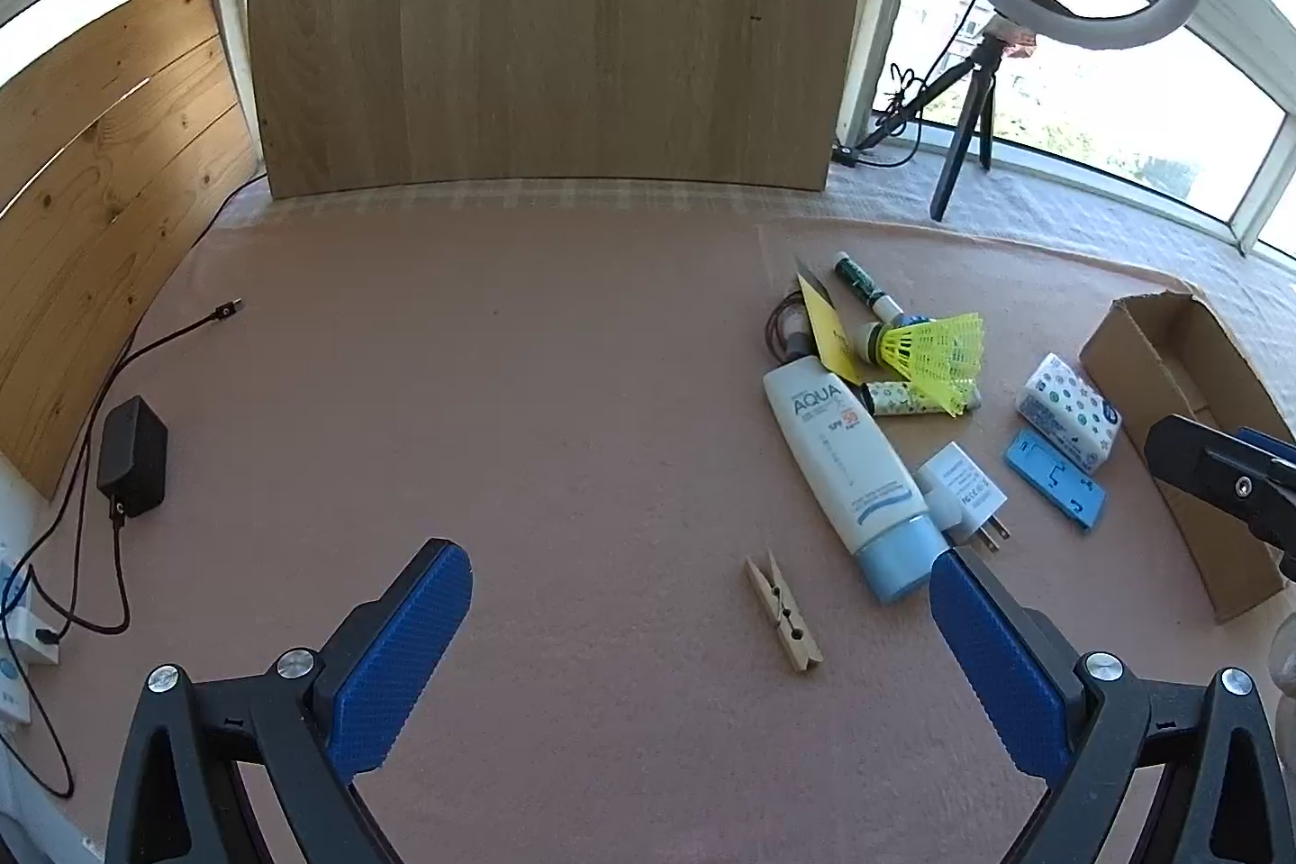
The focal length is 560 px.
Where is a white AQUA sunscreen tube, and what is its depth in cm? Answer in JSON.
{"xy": [861, 484], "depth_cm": 25.9}
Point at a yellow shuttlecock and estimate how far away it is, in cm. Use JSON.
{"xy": [936, 354], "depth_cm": 30.9}
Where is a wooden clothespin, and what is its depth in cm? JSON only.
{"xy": [776, 598], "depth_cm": 24.0}
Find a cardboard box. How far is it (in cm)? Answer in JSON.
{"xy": [1137, 350], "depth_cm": 31.5}
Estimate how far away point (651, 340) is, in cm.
34.3
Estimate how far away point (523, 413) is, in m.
0.298
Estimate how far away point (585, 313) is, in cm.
35.3
